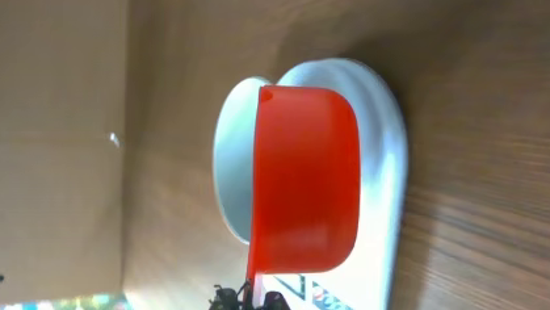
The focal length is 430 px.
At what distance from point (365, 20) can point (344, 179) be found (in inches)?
9.83

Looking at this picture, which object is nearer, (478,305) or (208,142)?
(478,305)

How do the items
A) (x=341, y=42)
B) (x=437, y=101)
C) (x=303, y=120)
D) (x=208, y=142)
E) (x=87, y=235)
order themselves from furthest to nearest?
(x=87, y=235), (x=208, y=142), (x=341, y=42), (x=437, y=101), (x=303, y=120)

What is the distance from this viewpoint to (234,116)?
35.1 centimetres

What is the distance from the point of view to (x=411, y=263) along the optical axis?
0.29 metres

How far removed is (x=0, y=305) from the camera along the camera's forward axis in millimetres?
950

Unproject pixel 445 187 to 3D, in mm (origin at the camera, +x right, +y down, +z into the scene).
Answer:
(106, 20, 270)

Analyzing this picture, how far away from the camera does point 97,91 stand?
1006 millimetres

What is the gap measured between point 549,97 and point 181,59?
57.1 centimetres

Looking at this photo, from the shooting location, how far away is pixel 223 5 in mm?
558

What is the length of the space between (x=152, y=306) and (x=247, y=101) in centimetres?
63.8

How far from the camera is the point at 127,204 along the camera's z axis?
1026mm

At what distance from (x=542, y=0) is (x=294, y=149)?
0.19 meters

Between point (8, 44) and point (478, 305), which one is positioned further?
point (8, 44)

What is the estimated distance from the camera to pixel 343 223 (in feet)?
0.38

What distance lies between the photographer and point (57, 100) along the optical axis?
964 millimetres

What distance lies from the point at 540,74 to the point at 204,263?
0.49 metres

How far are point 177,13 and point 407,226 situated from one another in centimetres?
57.0

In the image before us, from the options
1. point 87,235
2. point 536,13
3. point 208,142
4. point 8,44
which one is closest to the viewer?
point 536,13

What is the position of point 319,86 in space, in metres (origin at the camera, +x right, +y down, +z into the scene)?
(0.032, -0.050, 0.314)

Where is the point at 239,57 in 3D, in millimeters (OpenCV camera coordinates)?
(-43, -118, 515)

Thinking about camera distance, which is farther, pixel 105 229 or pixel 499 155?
pixel 105 229

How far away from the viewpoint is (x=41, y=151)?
3.158 feet
